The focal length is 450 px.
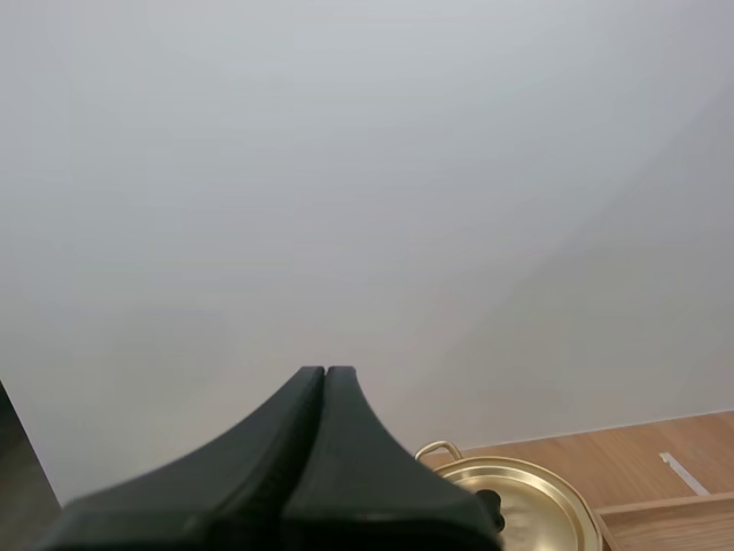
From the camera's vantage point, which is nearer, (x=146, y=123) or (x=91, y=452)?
(x=146, y=123)

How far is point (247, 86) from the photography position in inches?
18.12

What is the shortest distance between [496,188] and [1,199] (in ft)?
1.793

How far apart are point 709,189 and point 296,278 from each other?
0.481 m

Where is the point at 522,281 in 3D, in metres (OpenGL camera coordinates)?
(0.174, -0.009, -0.526)

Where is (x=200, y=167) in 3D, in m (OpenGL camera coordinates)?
(-0.190, 0.117, -0.483)

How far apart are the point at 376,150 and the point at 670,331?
41.9cm

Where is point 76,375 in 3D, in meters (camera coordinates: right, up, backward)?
(-0.374, -0.127, -0.553)

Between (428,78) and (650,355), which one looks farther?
(650,355)

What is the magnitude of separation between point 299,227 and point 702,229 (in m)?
0.464

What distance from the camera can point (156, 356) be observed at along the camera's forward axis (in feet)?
1.798

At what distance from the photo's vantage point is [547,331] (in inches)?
21.36

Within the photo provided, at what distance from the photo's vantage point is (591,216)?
0.506m

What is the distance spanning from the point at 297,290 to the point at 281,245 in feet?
0.189

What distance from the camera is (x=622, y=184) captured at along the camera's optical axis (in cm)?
49.6

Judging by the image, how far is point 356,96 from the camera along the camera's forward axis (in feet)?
1.534

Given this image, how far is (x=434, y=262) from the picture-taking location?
51.9cm

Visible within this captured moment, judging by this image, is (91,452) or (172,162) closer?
(172,162)

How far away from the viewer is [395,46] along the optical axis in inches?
17.86

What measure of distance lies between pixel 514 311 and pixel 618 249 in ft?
0.457

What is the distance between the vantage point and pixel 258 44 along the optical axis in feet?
1.473
